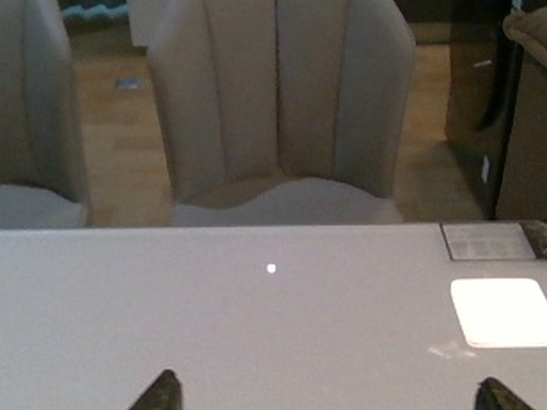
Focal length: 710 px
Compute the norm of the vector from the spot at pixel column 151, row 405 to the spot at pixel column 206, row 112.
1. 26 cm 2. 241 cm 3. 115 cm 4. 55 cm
3
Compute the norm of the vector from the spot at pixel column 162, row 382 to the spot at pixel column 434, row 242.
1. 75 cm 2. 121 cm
1
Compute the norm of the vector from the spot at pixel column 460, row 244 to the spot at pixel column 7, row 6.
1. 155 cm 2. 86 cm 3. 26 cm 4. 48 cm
2
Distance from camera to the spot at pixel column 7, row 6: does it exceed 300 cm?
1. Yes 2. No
2
